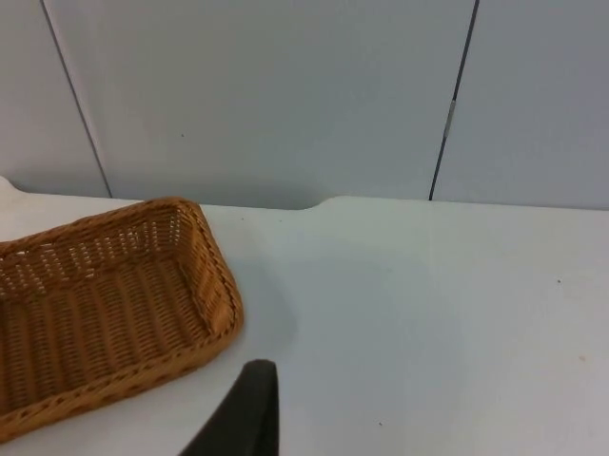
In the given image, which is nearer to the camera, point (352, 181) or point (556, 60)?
point (556, 60)

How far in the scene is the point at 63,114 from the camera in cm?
65.5

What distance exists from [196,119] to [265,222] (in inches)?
5.47

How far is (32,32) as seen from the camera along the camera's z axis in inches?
22.70

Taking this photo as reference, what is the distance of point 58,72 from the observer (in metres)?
0.611

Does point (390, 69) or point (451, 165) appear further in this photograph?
point (451, 165)

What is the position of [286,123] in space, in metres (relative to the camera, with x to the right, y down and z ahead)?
(-0.018, -0.132, 0.629)

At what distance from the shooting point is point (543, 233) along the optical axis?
2.172ft

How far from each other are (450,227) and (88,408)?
0.421 meters

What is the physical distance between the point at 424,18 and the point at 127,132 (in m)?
0.350

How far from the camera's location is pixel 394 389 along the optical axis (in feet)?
1.730

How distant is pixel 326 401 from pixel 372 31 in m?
0.340

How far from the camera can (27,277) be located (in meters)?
0.574

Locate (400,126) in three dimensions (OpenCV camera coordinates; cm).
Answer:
(10.3, -12.5, 61.7)

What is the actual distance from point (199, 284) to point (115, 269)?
3.96 inches

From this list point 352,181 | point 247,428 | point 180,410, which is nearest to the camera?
point 247,428

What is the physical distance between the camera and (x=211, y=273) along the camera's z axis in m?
0.552

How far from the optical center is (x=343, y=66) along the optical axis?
56.7cm

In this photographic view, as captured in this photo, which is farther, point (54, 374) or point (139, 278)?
point (139, 278)

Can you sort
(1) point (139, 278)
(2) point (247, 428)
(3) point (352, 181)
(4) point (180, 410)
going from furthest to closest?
(3) point (352, 181) → (1) point (139, 278) → (4) point (180, 410) → (2) point (247, 428)

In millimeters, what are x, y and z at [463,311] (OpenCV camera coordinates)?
(162, 67, 587)

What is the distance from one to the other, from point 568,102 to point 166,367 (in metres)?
0.454

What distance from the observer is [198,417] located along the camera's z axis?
0.509 meters
